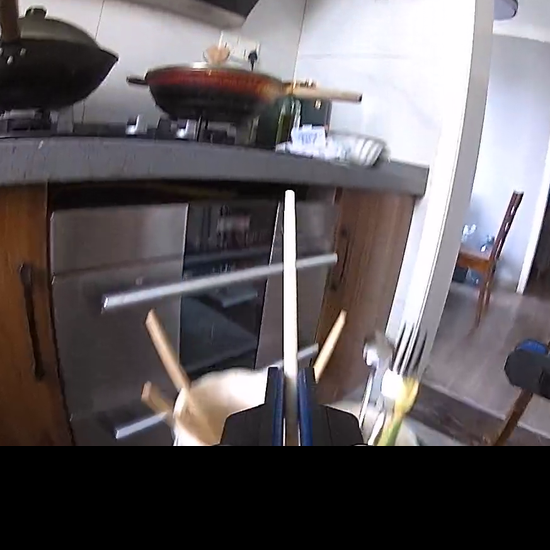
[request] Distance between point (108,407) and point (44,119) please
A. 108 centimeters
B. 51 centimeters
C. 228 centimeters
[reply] B.
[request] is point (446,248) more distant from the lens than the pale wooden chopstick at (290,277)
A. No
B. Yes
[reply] B.
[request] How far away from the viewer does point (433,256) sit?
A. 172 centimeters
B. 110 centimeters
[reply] B.
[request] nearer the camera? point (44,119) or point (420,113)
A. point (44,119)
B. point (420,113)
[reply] A.
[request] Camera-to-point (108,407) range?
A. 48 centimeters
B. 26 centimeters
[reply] A.
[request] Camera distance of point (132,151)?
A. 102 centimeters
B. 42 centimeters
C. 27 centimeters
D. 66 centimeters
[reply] B.
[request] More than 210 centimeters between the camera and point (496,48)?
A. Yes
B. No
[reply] A.
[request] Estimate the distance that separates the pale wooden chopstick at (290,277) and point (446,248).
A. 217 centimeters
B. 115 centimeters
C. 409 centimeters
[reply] B.
